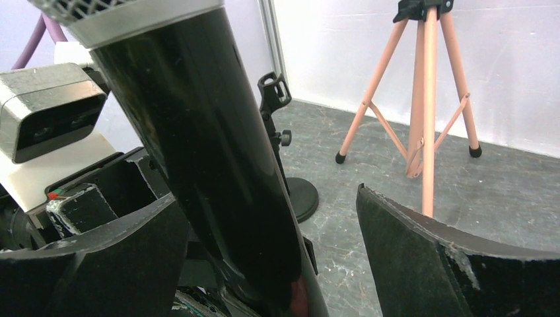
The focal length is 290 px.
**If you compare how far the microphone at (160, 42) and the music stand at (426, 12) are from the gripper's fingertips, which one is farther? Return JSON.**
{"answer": "music stand"}

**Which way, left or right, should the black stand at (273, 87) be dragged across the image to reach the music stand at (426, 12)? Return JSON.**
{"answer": "right"}

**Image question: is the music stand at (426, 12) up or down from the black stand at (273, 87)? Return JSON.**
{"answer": "up"}

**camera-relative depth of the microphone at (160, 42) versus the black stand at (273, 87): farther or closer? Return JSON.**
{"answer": "closer"}

